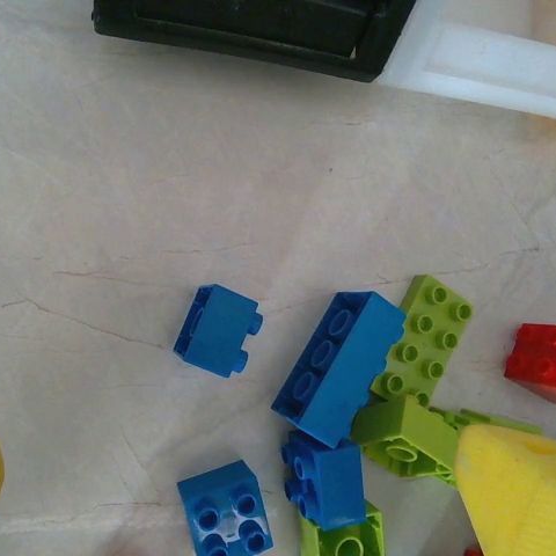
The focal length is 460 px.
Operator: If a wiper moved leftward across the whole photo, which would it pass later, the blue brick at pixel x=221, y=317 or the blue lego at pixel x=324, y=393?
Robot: The blue brick
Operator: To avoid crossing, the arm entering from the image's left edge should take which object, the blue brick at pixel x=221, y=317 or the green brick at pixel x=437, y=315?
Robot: The blue brick
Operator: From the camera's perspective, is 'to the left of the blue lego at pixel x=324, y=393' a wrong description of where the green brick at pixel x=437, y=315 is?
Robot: Yes
